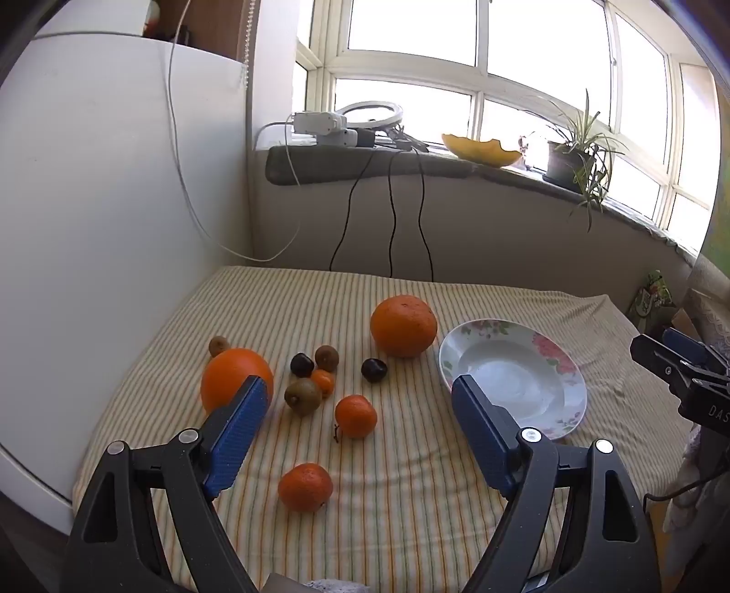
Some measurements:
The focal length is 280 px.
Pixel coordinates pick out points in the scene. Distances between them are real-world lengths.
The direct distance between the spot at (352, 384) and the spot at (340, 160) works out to 41.9 cm.
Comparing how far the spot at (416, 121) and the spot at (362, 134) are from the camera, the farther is the spot at (416, 121).
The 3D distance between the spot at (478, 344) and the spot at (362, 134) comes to 47.0 cm.
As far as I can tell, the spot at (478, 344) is 30.4 cm from the camera.
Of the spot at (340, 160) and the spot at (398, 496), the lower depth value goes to the spot at (398, 496).
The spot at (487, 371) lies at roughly 28.4 cm from the camera.
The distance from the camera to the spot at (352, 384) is 27.2 cm.
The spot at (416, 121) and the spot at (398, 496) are 134.2 cm apart.
